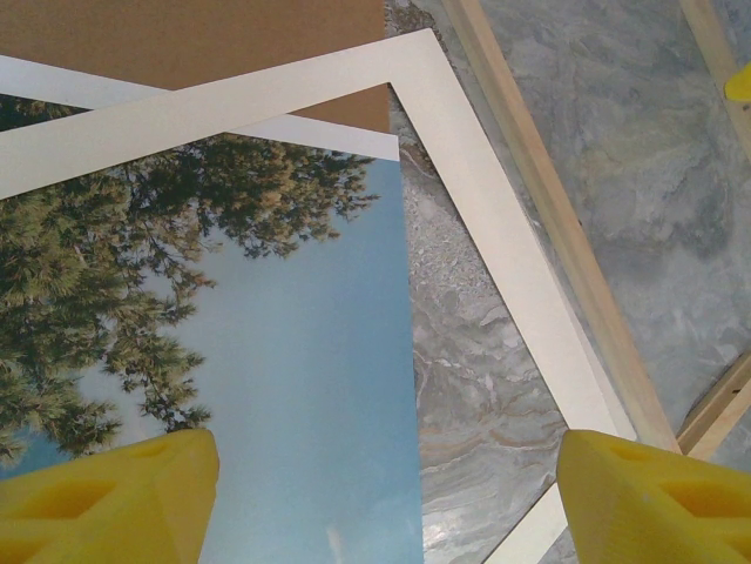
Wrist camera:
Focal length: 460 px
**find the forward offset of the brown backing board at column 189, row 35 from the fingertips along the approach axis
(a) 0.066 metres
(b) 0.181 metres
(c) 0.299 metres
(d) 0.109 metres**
b

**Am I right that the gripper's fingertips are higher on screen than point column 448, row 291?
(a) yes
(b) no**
b

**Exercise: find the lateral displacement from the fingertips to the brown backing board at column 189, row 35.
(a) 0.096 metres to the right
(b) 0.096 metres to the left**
b

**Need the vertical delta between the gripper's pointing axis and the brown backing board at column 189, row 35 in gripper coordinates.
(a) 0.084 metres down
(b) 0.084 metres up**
b

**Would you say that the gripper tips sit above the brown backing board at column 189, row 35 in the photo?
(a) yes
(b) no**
b

